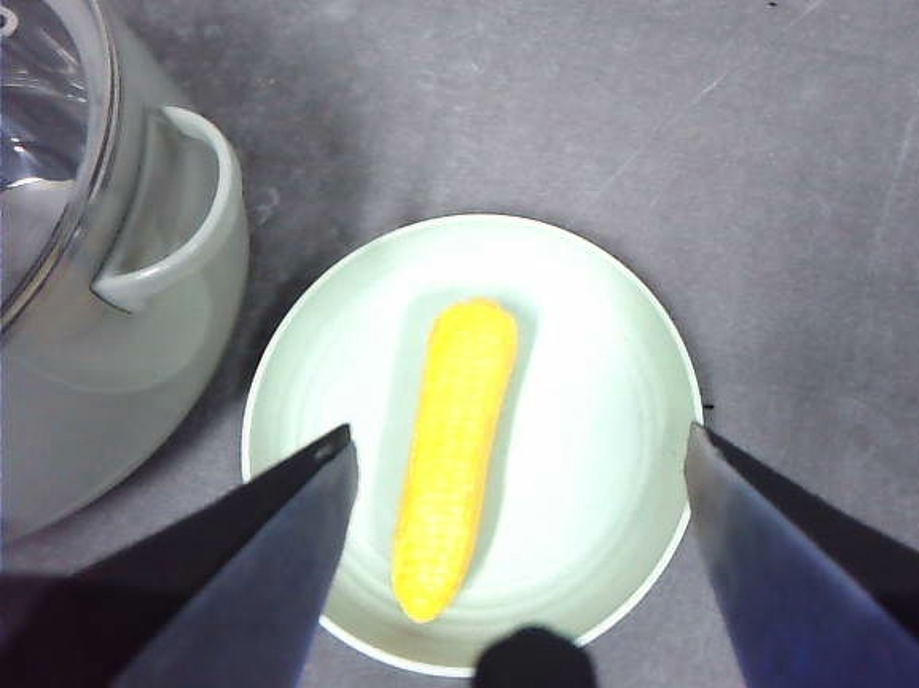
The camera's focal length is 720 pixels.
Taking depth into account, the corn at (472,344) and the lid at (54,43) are 218 mm apart.
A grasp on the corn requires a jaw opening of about 31 mm.
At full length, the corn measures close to 136 mm.
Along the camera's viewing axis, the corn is 313 mm out.
